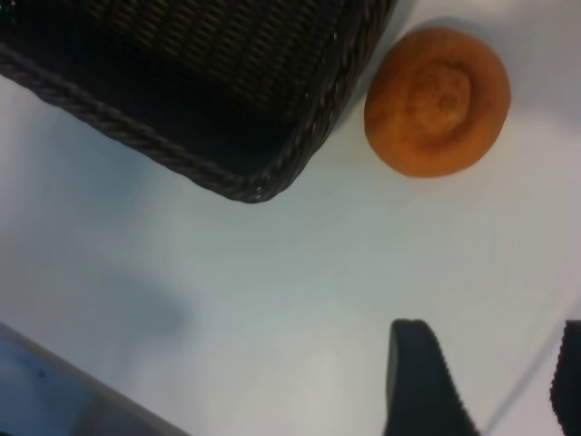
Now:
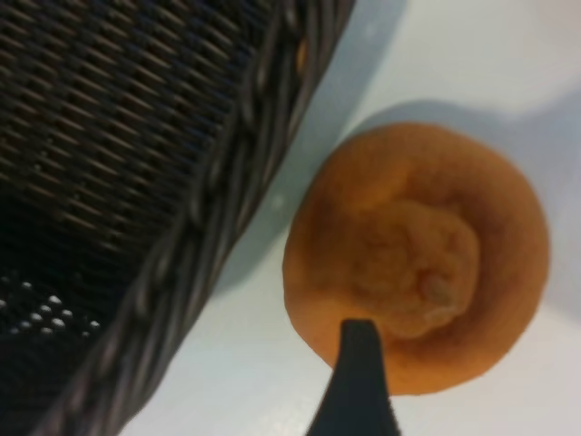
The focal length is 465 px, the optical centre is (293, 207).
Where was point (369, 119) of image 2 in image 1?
[413, 29]
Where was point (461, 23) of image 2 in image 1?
out of view
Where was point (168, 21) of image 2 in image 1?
out of view
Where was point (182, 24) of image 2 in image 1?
out of view
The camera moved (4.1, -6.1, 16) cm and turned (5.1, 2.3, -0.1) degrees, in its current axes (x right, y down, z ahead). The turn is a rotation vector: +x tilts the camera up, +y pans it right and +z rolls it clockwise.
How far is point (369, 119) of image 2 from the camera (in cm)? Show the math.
Match in image 1: (413, 29)
Lens distortion: small
Without the rotation = (413, 29) rotated by (-5.1, -2.3, 0.1) degrees = (390, 77)
Parallax in y = 77 - 119 = -42 px
Pixels from centre = 77 - 207 = -130 px
Depth = (focal length × move down - pixels from centre × move ahead) / parallax = (465 × (-6.1) - (-130) × 16) / (-42) = (-2836.5 - (-2080)) / (-42) = -756.5 / (-42) = 18.0 cm
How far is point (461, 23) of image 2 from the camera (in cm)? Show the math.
Match in image 1: out of view, so can't triangulate
Estimated depth ≈ 17.7 cm
